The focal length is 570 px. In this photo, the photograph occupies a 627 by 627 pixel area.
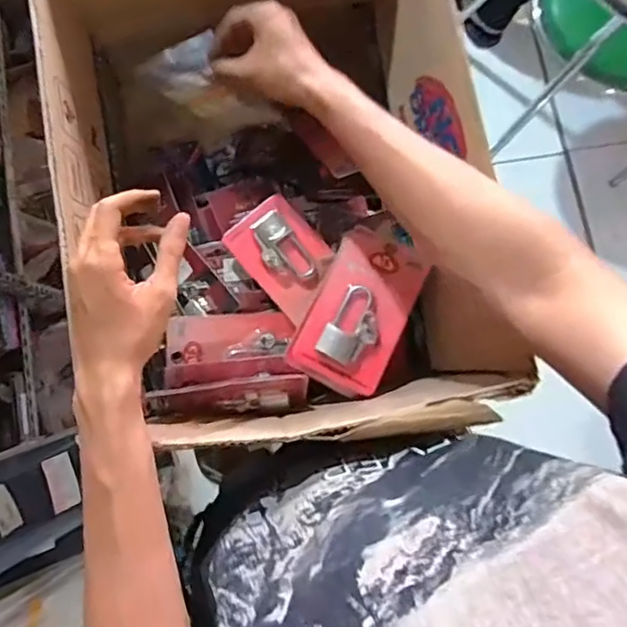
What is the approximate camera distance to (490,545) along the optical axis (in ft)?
0.949

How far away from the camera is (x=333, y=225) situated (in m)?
0.619

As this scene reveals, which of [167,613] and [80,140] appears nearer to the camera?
[167,613]

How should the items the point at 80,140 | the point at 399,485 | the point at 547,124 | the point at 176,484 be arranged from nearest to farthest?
1. the point at 399,485
2. the point at 80,140
3. the point at 176,484
4. the point at 547,124

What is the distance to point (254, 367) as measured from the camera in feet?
1.843

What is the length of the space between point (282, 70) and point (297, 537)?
0.358 meters

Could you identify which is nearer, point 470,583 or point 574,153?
point 470,583

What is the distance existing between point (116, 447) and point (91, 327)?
80mm

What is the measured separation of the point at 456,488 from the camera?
1.174 feet

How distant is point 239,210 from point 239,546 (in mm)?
356

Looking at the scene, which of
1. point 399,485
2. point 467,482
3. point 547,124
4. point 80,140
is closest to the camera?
point 467,482

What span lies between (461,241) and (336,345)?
17.2 centimetres

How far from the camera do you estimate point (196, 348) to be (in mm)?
557

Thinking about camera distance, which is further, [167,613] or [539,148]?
[539,148]

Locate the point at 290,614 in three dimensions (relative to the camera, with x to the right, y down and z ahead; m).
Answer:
(-0.014, 0.149, 0.309)

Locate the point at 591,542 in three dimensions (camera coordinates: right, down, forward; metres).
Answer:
(0.109, 0.090, 0.261)

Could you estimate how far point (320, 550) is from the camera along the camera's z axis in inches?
13.54

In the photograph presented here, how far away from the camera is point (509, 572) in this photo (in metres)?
0.268

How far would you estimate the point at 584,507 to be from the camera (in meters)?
0.276

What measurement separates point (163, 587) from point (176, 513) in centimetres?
107.6

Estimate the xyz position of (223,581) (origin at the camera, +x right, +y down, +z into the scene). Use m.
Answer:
(-0.058, 0.163, 0.371)

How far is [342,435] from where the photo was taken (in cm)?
43.3

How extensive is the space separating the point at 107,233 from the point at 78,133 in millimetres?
167
